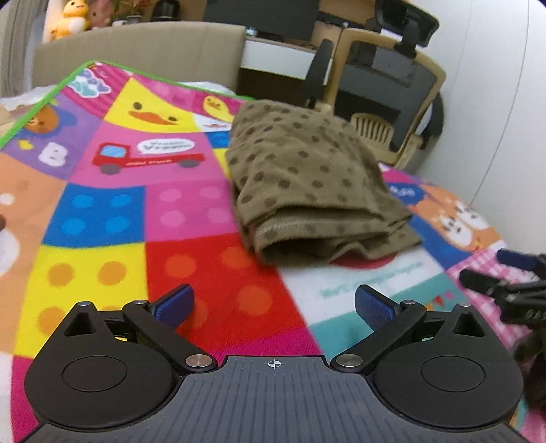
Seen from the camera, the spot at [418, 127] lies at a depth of 38 inches.
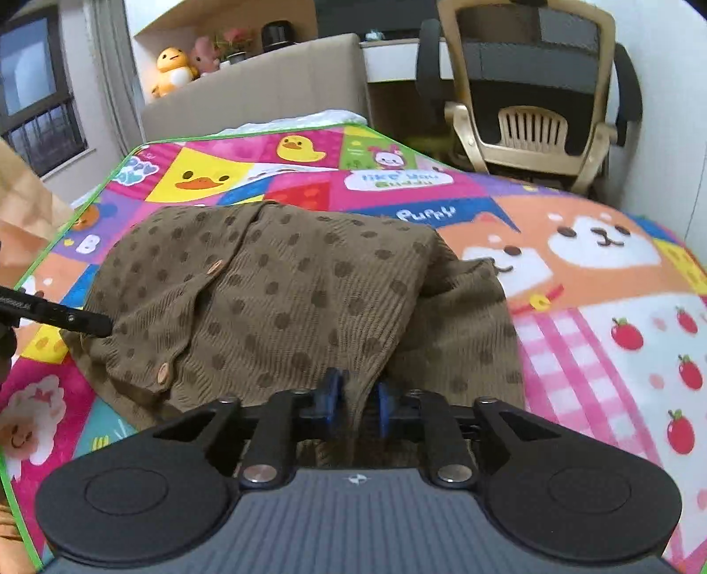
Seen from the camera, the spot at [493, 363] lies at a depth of 6 inches.
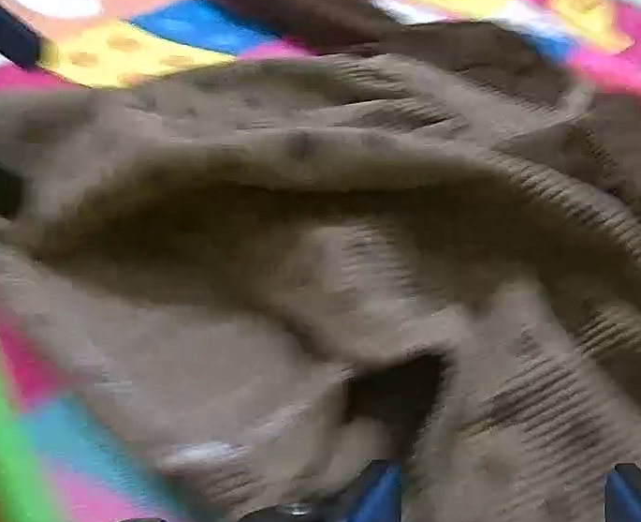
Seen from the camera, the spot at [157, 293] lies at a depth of 9 inches.
